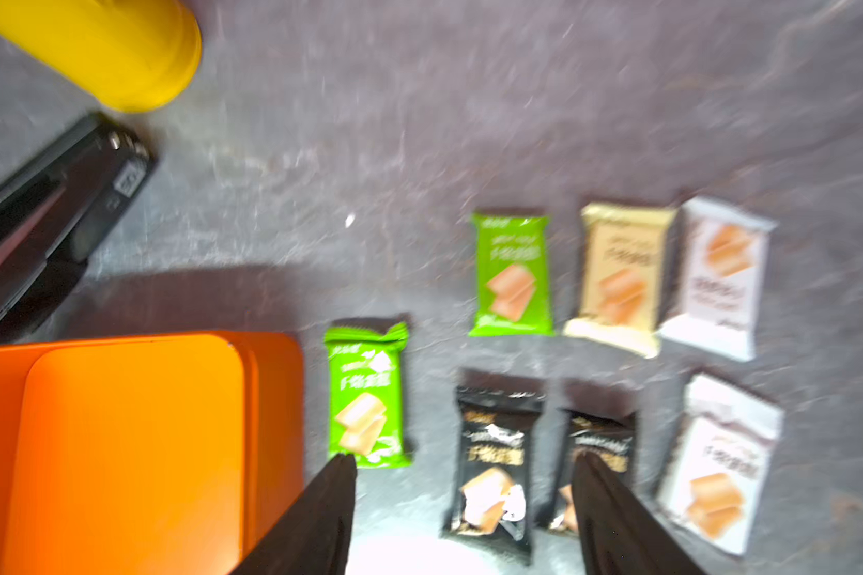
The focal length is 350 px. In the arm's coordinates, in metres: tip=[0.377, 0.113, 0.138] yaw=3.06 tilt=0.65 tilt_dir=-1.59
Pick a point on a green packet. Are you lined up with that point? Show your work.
Green packet: at (368, 395)
Going straight down, the gripper lands at: (471, 406)
Offset right in the picture: about -0.062 m
Offset up in the picture: about 0.005 m
Picture right, in the arm's axes = (cos(yaw), sin(yaw)) = (cos(3.06), sin(3.06)) = (-0.997, 0.082)
Picture up, in the arm's axes = (-sin(yaw), cos(yaw)) = (-0.082, -0.997)
Move = offset right * picture right + offset up * picture up = -0.062 * (-0.997, 0.082) + 0.005 * (-0.082, -0.997) = (0.061, -0.010) m
Goal = tip + move = (0.377, 0.113) + (0.061, -0.010) = (0.438, 0.103) m
Length of the move = sqrt(0.061^2 + (-0.010)^2) = 0.062 m
Lined up (within 0.02 m)? 0.062 >= 0.02, so no
